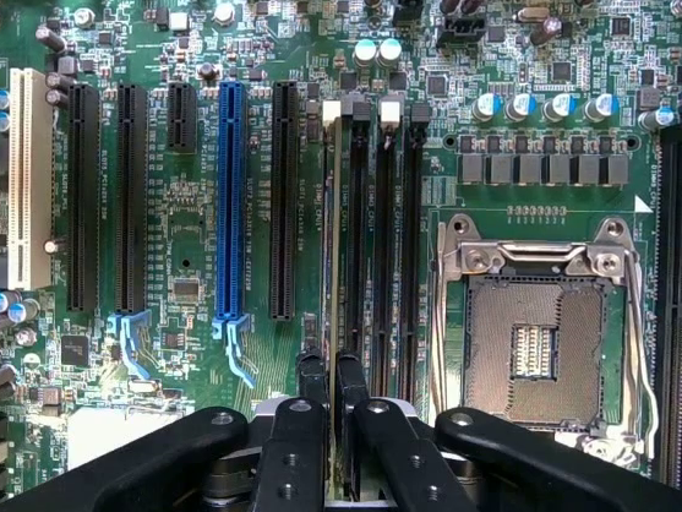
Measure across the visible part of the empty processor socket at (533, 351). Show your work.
True span: about 4.9 cm
Opposite edges: (466, 350), (599, 352)
Span in pixels = sqrt((599 - 466)^2 + (352 - 350)^2) = 133 px
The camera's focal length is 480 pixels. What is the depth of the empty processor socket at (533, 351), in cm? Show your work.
Depth = focal length * true span / span in pixels = 480 * 4.9 / 133 = 17.7 cm
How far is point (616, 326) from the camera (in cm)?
17.9
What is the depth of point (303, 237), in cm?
19.0
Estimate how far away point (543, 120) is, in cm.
18.1
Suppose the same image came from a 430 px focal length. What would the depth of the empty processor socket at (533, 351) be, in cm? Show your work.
Depth = focal length * true span / span in pixels = 430 * 4.9 / 133 = 15.8 cm
